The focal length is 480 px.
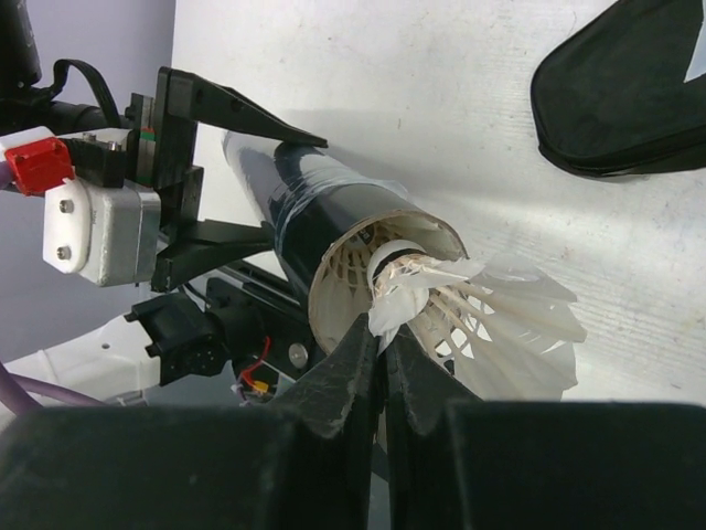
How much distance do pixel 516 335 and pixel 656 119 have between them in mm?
249

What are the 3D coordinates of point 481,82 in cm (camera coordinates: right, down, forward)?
(10.7, -15.2, 39.0)

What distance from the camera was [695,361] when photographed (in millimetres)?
309

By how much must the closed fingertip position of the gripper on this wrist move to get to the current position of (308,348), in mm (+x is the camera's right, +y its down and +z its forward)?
(-58, 76, 398)

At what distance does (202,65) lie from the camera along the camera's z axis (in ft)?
2.08

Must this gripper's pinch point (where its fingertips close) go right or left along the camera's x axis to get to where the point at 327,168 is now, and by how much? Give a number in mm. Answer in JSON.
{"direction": "left", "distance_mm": 22}

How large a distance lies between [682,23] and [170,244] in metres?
0.35

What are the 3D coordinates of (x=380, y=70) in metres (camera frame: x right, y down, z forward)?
(0.026, -0.186, 0.455)

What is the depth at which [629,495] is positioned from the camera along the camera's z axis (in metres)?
0.03

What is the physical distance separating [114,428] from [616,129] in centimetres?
35.8

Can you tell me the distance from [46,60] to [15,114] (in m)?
0.44

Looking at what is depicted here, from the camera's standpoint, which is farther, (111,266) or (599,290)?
(599,290)

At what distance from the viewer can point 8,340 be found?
713 millimetres

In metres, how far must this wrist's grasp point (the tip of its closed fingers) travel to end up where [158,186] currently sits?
0.16

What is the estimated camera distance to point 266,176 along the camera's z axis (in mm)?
279

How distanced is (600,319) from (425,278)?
270 mm

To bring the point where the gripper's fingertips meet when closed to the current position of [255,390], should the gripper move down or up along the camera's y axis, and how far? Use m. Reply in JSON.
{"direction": "down", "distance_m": 0.138}

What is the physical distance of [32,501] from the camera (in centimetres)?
3.1

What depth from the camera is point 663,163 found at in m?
0.30

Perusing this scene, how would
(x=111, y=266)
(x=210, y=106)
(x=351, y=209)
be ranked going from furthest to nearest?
(x=210, y=106) > (x=111, y=266) > (x=351, y=209)

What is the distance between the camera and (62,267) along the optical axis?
8.13 inches

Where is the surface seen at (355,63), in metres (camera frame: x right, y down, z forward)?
(0.003, -0.199, 0.472)

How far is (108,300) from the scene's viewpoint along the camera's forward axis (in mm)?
790

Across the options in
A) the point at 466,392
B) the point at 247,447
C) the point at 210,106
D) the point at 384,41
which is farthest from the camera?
the point at 384,41

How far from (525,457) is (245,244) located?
0.30 meters

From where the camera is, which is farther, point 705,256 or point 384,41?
point 384,41
